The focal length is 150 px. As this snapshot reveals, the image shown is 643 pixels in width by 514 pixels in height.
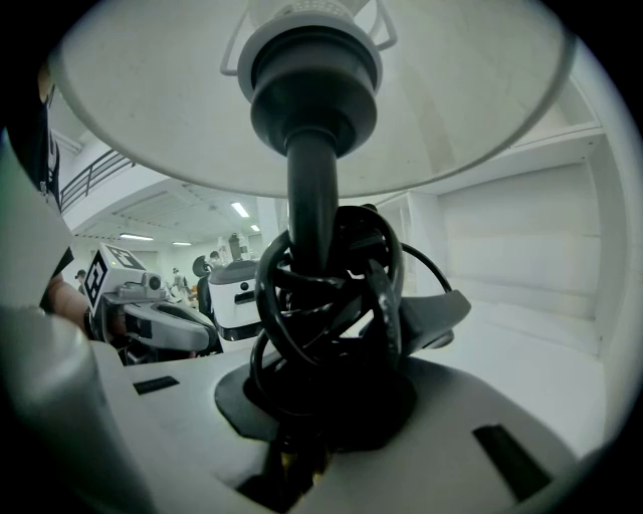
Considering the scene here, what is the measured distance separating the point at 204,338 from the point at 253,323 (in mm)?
933

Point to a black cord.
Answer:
[332,301]

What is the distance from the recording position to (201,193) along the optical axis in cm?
234.6

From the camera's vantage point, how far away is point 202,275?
3.629 feet

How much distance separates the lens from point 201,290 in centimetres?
98.6

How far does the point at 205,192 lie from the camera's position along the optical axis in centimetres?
236.6

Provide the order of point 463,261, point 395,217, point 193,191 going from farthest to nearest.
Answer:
point 193,191 → point 395,217 → point 463,261

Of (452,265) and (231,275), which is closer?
(452,265)

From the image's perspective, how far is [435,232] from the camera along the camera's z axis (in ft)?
2.01

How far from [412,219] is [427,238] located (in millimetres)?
122

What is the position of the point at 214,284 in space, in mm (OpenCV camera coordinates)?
(-685, 173, 838)

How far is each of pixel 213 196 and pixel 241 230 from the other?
115.9cm

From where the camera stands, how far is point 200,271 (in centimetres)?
110.6

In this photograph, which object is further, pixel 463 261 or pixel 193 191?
pixel 193 191

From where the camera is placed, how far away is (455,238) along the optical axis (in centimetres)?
59.0

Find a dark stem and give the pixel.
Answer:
(306, 190)

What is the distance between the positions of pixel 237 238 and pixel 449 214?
138.9 centimetres

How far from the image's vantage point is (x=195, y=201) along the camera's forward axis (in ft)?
8.19

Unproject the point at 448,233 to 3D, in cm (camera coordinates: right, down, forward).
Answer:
(62.5, -12.0, 62.3)
